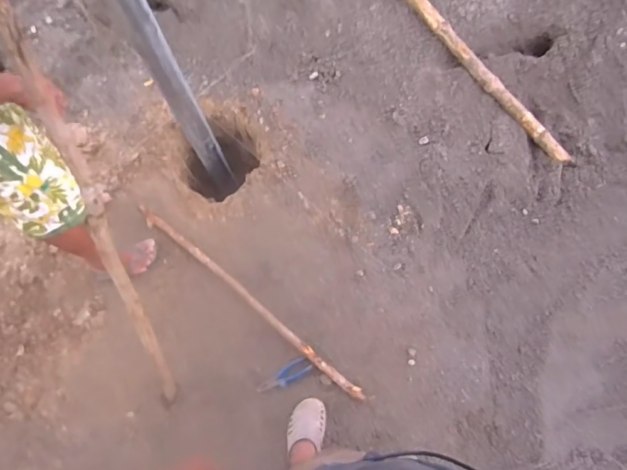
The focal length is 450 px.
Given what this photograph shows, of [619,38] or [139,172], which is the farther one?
[139,172]

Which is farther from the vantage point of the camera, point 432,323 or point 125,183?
point 125,183

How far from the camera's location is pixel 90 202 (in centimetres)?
108.9

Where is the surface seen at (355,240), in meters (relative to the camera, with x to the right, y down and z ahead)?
(0.150, 0.021, 1.573)

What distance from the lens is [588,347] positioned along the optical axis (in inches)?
50.40

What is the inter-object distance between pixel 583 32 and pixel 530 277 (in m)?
0.836

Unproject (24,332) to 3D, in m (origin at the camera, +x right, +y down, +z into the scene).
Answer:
(-0.996, 0.338, 1.650)

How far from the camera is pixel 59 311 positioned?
168.8cm

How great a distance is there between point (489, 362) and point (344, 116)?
3.313ft

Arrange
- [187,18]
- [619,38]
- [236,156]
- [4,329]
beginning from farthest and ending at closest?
1. [236,156]
2. [187,18]
3. [4,329]
4. [619,38]

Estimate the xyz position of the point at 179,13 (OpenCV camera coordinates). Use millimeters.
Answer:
(-527, -882, 1836)

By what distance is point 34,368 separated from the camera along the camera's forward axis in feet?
5.406

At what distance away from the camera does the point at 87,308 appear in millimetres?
1688

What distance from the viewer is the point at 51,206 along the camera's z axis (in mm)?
1289

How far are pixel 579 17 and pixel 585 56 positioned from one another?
0.135 meters

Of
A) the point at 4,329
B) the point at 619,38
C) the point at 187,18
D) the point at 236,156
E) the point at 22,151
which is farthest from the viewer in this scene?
the point at 236,156

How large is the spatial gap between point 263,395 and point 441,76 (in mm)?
1261

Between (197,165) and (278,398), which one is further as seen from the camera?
(197,165)

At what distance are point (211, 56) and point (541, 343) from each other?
1591 mm

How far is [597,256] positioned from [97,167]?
185.8cm

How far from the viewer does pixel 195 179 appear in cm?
193.4

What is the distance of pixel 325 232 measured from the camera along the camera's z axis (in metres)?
1.599

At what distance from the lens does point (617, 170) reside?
1.406 meters
